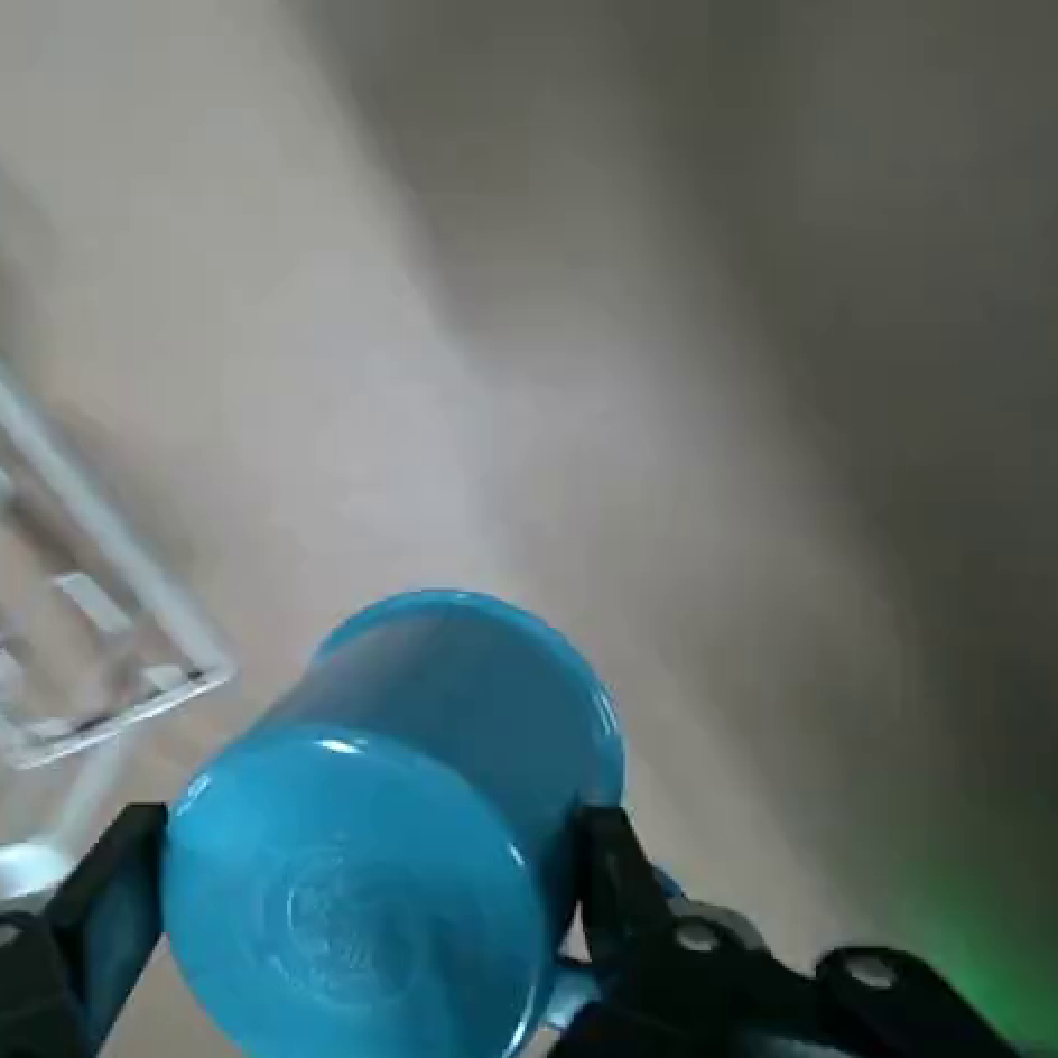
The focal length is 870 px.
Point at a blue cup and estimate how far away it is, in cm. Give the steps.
Pixel: (368, 879)
Endpoints: (168, 827), (569, 837)
Size in pixels = √((569 − 168)² + (837 − 827)²) = 401 px
Real size ≈ 6.2 cm
Distance from the camera = focal length × real size / size in pixels = 870 × 6.2 / 401 = 13.5 cm
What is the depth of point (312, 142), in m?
0.33
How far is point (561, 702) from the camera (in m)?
0.16
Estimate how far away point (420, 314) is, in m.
0.36
